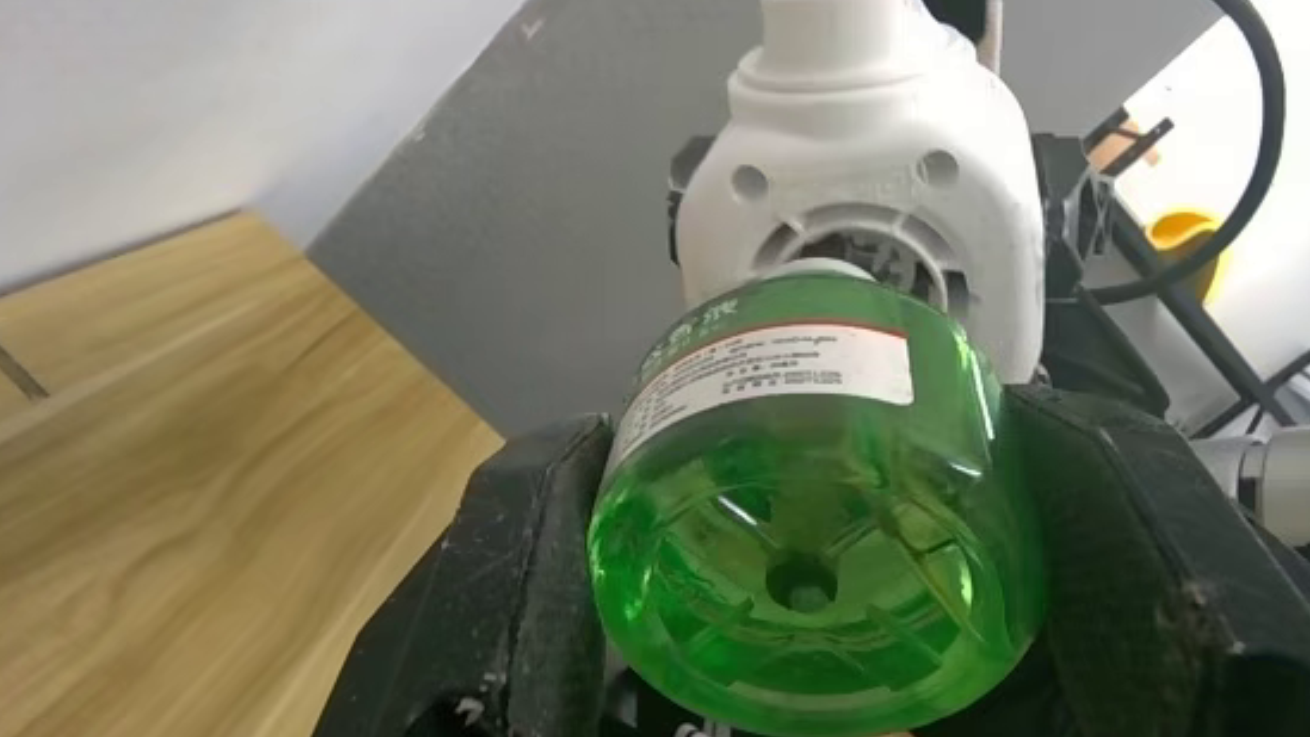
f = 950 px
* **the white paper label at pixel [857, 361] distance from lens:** 0.089 m
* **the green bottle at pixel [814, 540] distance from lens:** 0.088 m
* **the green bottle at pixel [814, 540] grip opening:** 0.041 m
